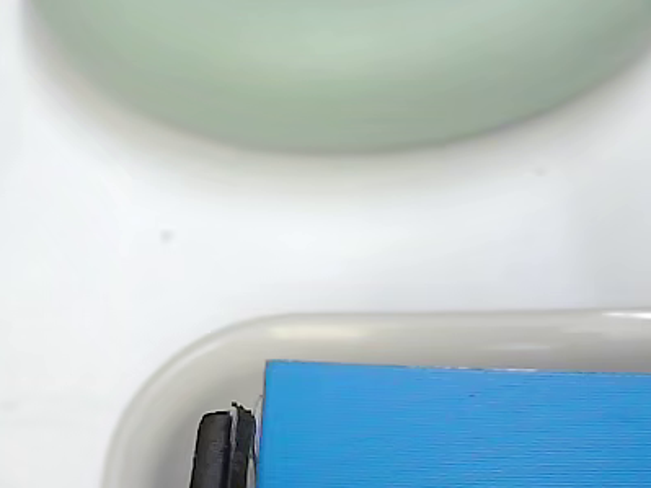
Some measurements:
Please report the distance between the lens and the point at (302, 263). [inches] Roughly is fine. 17 inches
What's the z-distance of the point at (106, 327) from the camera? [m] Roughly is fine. 0.41 meters
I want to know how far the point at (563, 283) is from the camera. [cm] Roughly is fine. 40 centimeters
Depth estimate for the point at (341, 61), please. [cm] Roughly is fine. 40 centimeters
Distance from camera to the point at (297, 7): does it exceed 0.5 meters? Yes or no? No
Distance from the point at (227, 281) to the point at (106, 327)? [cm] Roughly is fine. 5 centimeters
